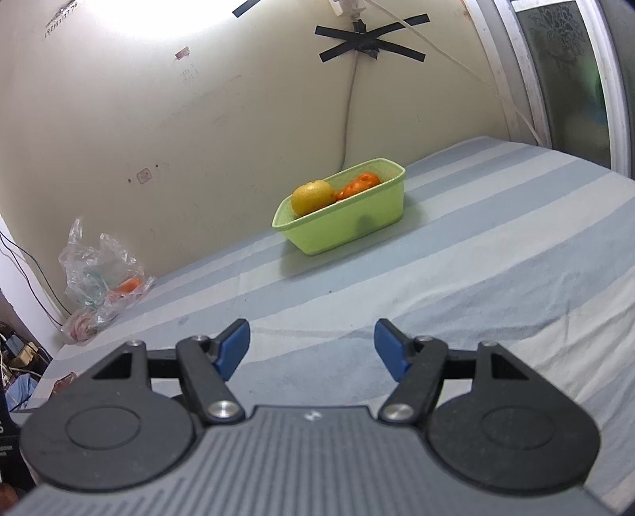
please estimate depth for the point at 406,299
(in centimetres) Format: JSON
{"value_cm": 22.7}
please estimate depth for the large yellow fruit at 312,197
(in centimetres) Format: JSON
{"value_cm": 42.0}
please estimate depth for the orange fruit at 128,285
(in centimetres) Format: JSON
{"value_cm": 56.9}
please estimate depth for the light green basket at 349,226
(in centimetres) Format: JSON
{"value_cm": 33.7}
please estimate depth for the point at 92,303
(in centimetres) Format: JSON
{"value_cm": 54.0}
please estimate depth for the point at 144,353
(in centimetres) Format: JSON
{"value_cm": 7.7}
